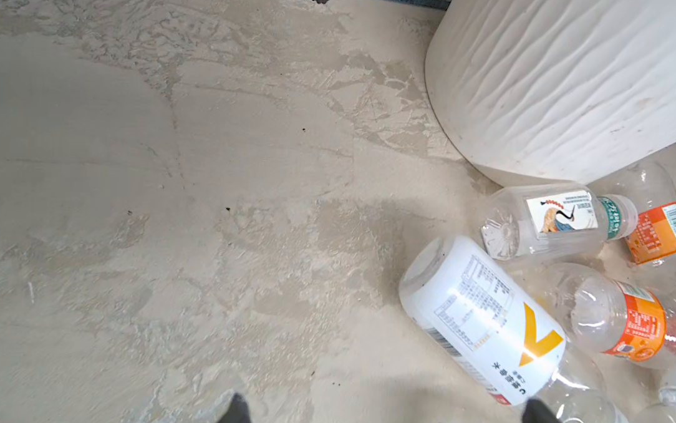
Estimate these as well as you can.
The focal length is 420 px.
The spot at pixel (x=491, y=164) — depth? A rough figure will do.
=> 0.37 metres.
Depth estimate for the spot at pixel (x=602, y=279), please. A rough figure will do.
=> 0.31 metres.
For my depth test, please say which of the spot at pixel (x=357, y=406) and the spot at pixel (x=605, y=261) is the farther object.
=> The spot at pixel (x=605, y=261).
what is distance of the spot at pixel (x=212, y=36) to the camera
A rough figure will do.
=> 0.36 metres.
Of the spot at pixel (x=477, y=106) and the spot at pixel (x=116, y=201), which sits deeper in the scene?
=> The spot at pixel (x=477, y=106).
